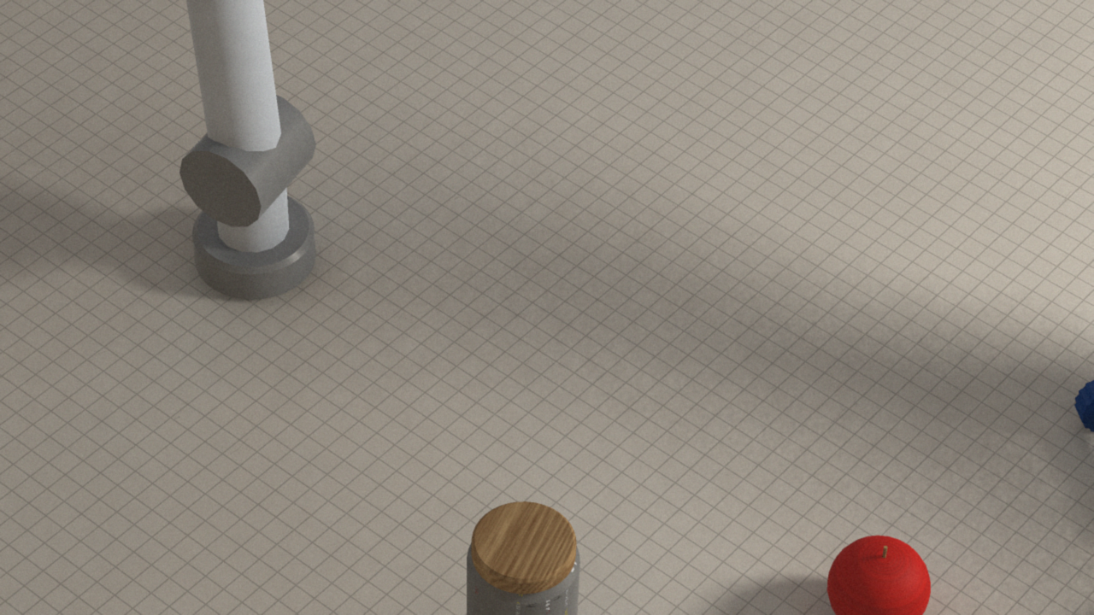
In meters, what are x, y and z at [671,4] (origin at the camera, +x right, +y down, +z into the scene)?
(0.106, -0.258, 2.357)

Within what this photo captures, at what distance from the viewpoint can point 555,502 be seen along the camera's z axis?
1969mm

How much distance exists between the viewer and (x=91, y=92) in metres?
2.261

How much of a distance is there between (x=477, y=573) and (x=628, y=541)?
210 millimetres

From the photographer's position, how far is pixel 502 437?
6.596 ft

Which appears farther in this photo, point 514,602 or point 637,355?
point 637,355

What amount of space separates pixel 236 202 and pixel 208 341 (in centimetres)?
11.2

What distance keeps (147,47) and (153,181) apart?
0.536 feet

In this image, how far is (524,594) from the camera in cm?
175.0

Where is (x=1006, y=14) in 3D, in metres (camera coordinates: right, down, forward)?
(0.391, -0.250, 2.359)

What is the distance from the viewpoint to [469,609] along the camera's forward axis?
1.792 metres

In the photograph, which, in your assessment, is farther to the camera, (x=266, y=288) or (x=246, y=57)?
(x=266, y=288)

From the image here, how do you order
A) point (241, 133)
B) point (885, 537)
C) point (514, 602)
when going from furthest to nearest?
point (241, 133), point (885, 537), point (514, 602)

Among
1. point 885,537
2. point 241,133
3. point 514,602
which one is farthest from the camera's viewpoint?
point 241,133

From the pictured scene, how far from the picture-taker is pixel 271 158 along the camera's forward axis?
6.643ft

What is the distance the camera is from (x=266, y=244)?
2086mm

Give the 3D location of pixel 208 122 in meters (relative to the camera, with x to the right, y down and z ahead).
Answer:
(-0.245, -0.134, 2.011)

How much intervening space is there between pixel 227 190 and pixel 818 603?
0.524m

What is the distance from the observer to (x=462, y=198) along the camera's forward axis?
2.184m

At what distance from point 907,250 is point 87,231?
2.090 ft

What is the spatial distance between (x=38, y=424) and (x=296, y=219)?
0.255 metres

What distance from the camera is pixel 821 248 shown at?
2.154m
